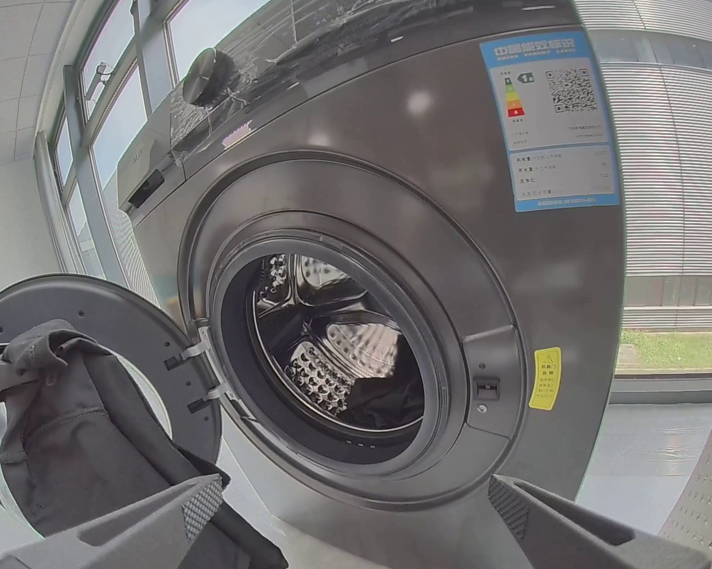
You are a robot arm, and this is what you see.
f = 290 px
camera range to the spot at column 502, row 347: 19.6 cm
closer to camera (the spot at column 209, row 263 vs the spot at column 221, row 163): The spot at column 221, row 163
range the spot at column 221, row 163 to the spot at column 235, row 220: 6.0 cm
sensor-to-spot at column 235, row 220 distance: 28.7 cm
